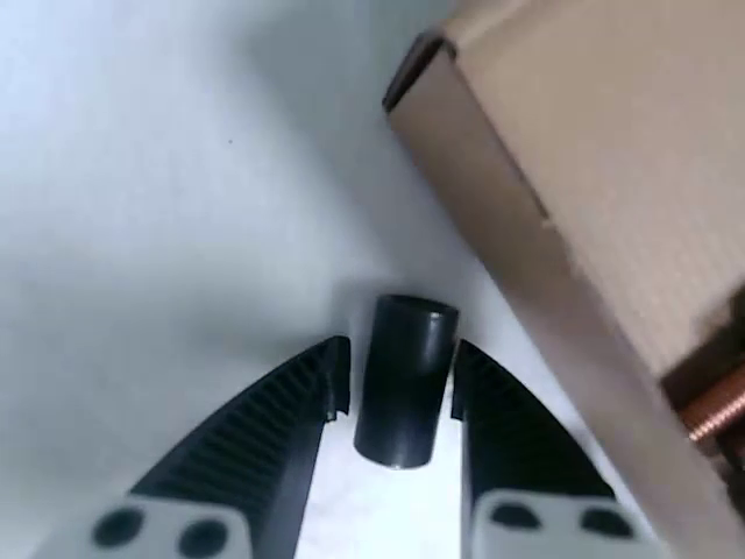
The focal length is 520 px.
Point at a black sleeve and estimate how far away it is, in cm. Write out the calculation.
Pixel: (404, 377)
Endpoints: (363, 375), (443, 389)
Size in the image = sqrt((443 - 363)^2 + (389 - 375)^2) = 81 px
Actual size ≈ 2.0 cm
Distance from the camera = focal length * actual size / size in the image = 520 * 2.0 / 81 = 12.8 cm
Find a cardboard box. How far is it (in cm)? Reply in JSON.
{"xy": [605, 175], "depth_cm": 11.6}
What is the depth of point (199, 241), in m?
0.124
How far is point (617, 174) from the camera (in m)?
0.117
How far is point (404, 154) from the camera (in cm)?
12.9
